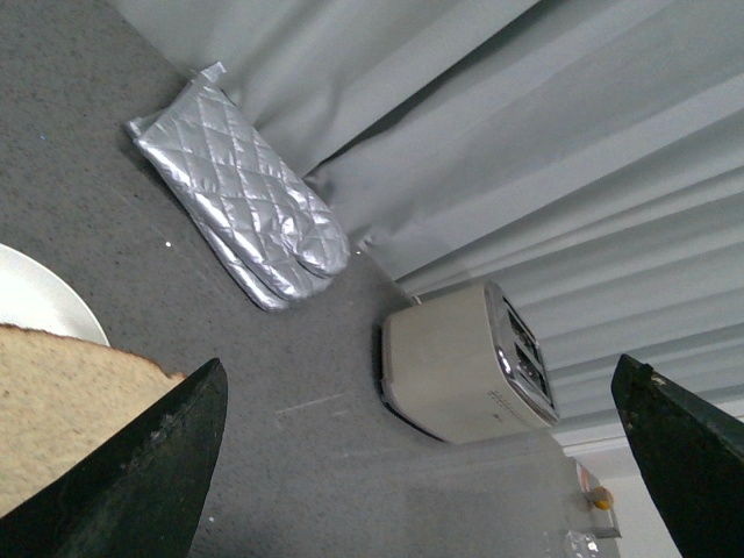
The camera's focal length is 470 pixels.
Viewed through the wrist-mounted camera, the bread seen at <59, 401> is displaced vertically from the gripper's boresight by 0.12 m down.
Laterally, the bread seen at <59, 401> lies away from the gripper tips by 0.19 m to the left.
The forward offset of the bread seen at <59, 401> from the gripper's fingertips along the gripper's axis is 0.11 m.
